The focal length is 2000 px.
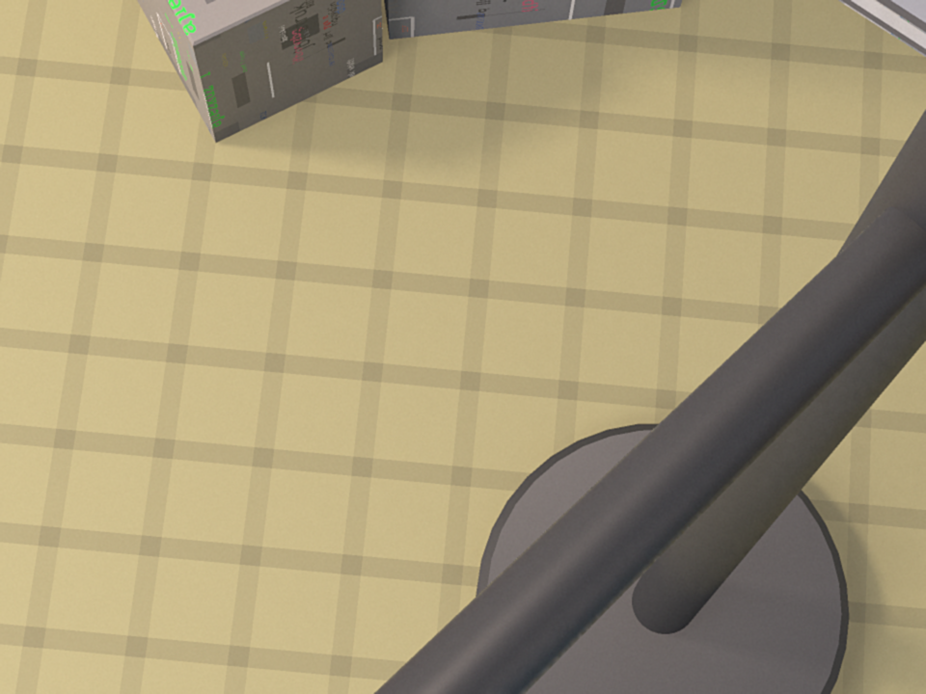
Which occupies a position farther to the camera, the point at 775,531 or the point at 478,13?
the point at 478,13

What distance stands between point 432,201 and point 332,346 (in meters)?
0.059

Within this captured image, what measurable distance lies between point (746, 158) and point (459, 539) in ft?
0.520

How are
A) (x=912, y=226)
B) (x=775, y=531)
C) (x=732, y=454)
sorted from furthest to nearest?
(x=775, y=531)
(x=912, y=226)
(x=732, y=454)

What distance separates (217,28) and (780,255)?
196 millimetres

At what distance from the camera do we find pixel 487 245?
2.115 feet

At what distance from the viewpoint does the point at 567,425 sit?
628 millimetres

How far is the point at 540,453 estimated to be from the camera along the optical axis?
62.5 centimetres

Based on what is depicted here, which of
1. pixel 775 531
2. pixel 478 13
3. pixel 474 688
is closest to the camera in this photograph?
pixel 474 688

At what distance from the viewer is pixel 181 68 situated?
639 millimetres

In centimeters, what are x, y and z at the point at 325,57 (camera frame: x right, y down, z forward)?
(-4.4, -9.2, 63.6)

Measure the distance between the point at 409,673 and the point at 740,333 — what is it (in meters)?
0.436

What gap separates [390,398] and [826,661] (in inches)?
6.14

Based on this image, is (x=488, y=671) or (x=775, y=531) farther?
(x=775, y=531)

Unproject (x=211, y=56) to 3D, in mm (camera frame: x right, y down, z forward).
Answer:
(-75, -87, 594)

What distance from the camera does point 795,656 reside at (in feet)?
1.949

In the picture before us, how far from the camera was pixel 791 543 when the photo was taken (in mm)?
604

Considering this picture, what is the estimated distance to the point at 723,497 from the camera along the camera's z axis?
1.429ft

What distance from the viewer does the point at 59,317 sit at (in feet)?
2.079

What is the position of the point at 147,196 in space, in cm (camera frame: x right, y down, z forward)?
(-10.2, -4.9, 64.6)

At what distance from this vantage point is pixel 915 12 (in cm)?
65.8

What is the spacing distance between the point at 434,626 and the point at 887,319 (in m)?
0.360
